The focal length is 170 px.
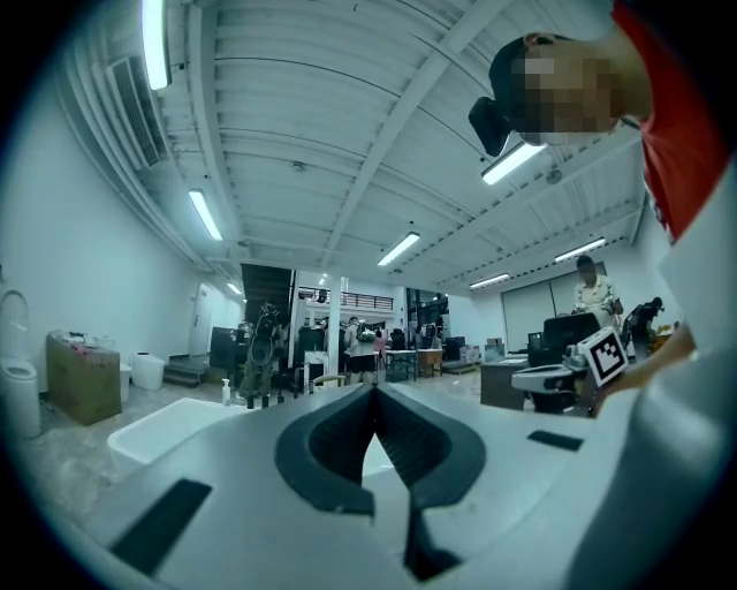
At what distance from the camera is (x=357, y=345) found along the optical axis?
3417 mm

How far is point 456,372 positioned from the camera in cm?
451.6

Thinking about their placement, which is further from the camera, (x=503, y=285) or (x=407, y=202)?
(x=503, y=285)

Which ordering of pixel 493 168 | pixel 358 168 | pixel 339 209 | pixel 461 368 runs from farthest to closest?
1. pixel 461 368
2. pixel 339 209
3. pixel 358 168
4. pixel 493 168

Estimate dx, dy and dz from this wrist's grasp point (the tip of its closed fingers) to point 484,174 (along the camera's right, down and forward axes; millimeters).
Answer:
(1157, -1295, 1257)

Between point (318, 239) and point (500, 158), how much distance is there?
119.43 inches

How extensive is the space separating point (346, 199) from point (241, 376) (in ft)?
11.970

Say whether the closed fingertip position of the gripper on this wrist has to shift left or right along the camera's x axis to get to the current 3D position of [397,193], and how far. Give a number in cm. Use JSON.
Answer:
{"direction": "right", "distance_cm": 36.5}

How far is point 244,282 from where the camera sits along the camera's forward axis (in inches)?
153.44

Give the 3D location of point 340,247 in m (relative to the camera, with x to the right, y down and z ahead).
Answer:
(-0.618, -1.019, 3.514)

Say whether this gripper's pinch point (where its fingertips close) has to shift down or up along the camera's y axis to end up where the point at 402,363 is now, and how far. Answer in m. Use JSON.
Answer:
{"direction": "down", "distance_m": 1.721}

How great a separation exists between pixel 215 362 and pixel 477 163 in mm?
5363

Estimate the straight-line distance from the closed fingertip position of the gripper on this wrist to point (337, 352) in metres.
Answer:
3.826

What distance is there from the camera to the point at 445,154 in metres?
1.495

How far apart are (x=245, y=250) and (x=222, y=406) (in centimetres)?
320.9

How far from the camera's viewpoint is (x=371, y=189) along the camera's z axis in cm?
207.5

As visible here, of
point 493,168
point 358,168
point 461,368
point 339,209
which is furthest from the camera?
point 461,368

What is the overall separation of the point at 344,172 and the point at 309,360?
9.975 feet

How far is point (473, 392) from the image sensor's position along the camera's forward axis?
2802 millimetres

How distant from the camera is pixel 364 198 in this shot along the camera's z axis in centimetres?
224.0

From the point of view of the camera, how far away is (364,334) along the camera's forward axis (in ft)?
11.181

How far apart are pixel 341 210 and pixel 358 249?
1.243 m

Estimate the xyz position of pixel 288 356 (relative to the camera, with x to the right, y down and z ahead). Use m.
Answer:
(-1.769, 1.320, 3.458)

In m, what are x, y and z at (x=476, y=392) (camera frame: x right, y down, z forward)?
(2.033, 1.850, 2.772)

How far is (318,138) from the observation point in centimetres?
136.2

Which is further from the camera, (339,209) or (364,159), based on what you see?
(339,209)
